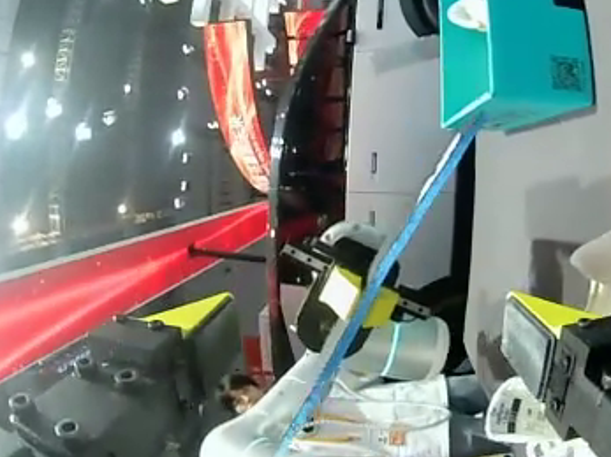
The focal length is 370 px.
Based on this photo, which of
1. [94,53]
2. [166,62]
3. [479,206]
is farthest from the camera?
[166,62]

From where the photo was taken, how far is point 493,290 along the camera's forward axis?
77.1 centimetres

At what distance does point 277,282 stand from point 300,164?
989 mm

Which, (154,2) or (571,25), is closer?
(571,25)

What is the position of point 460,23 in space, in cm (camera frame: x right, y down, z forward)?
(28.6, -38.6, 58.4)

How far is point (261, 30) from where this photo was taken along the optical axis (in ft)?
21.421

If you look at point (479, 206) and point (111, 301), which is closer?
point (479, 206)

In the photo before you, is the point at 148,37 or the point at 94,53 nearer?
the point at 94,53

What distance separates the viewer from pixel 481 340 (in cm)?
83.6

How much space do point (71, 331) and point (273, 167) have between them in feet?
14.365

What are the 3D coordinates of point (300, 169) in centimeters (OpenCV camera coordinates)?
(-4.4, -45.5, 287.1)

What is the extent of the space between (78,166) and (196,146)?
2.491 m

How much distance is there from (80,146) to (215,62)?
2.940 m

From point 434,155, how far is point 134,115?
208.82 inches

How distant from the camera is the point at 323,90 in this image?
269.5 centimetres

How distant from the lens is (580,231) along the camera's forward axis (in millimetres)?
385

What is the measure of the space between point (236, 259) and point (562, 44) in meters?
6.904

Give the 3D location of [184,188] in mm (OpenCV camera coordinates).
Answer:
(-2406, -707, 7076)

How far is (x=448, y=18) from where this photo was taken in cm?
65.9

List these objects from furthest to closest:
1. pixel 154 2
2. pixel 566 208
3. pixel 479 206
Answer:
1. pixel 154 2
2. pixel 479 206
3. pixel 566 208

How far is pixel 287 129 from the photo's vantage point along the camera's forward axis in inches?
109.67

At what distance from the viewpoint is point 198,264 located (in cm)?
701.4

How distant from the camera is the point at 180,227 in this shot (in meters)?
6.708
